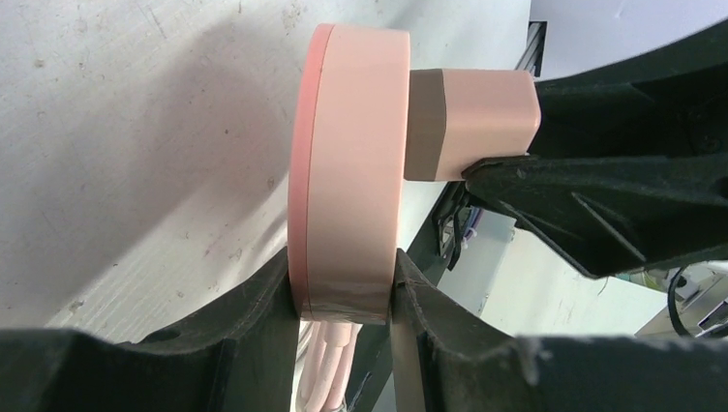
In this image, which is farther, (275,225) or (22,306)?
(275,225)

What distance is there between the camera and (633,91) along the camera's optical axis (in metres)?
0.16

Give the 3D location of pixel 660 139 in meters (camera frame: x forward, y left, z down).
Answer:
(0.180, -0.127, -0.028)

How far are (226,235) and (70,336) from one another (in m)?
0.15

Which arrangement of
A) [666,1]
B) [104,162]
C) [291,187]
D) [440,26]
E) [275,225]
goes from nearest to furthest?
[291,187] < [104,162] < [275,225] < [440,26] < [666,1]

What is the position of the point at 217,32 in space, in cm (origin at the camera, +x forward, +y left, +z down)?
(15.3, 5.4, -6.4)

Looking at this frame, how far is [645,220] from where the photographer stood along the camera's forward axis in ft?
0.53

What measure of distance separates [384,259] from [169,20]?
4.16 inches

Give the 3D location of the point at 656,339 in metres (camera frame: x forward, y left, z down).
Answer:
(0.034, -0.024, 0.011)

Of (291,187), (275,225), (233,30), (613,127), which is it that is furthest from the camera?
(275,225)

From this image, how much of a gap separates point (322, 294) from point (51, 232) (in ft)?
0.28

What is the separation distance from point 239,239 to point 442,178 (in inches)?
3.85

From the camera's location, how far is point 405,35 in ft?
0.39

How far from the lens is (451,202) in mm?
458

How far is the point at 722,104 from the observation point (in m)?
0.17

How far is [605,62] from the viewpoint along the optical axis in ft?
2.06

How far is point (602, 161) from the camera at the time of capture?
0.15 m

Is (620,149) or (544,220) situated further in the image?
(620,149)

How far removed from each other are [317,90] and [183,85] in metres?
0.07

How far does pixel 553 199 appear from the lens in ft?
0.51

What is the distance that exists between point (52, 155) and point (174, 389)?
0.10 metres

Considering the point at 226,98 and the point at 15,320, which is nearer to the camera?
the point at 15,320

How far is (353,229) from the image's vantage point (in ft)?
0.34
